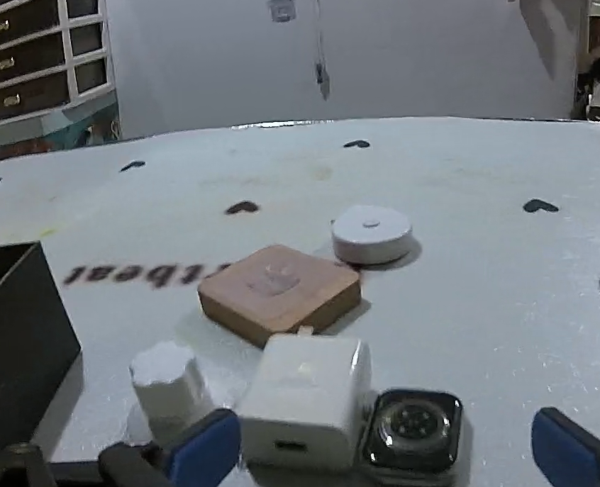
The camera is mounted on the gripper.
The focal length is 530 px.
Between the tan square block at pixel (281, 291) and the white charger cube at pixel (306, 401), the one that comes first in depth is the white charger cube.
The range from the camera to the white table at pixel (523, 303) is 10.1 inches.
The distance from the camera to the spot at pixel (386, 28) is 42.0 inches.
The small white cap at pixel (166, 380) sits 7.5 inches from the camera.
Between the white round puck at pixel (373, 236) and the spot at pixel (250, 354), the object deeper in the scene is the white round puck at pixel (373, 236).
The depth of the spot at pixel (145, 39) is 47.0 inches.
